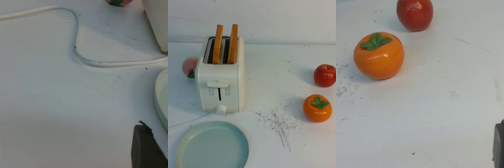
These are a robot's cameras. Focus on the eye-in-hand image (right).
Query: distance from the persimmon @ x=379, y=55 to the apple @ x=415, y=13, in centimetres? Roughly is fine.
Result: I'd say 16 cm.
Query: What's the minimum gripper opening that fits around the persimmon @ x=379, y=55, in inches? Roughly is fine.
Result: I'd estimate 3 in.
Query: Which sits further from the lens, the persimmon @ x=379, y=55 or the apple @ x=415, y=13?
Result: The apple, by depth.
